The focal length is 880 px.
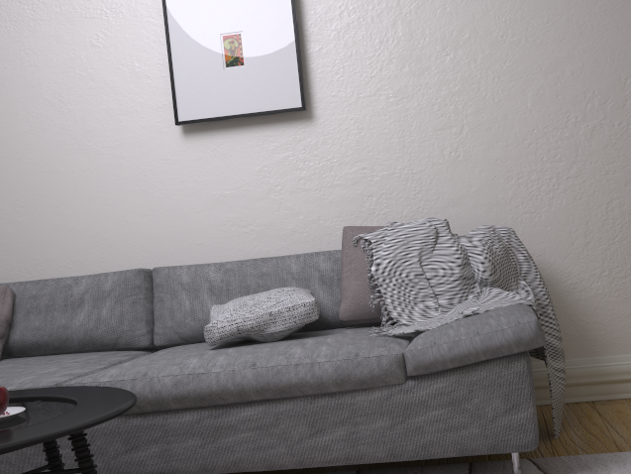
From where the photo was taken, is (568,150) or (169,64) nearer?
(568,150)

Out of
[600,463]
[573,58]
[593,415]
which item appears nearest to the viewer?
[600,463]

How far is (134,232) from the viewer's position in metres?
3.98

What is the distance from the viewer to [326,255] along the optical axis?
11.5ft

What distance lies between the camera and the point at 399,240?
3.27 m

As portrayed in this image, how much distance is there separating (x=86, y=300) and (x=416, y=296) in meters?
1.37

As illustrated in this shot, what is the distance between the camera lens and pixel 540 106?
3.62m

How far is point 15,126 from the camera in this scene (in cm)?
408

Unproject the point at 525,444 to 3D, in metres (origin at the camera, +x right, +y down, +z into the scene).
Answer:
(0.62, 0.61, 2.53)

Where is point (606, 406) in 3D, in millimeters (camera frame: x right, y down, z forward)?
(1182, 686, 3467)

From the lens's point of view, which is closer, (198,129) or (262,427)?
(262,427)

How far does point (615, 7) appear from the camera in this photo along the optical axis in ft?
11.7

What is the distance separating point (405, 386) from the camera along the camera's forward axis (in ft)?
8.53

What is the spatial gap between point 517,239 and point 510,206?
1.06 ft

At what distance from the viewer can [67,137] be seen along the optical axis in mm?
4037

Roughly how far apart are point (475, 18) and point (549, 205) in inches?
33.3

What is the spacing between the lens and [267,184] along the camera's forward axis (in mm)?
3859

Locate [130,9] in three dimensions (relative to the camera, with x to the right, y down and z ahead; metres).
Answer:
(-0.81, -1.00, 3.97)

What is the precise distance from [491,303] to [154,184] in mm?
1691

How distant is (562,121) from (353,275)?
1.13 metres

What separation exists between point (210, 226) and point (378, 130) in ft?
2.79

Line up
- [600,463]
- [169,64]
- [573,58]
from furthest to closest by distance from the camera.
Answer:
[169,64] → [573,58] → [600,463]
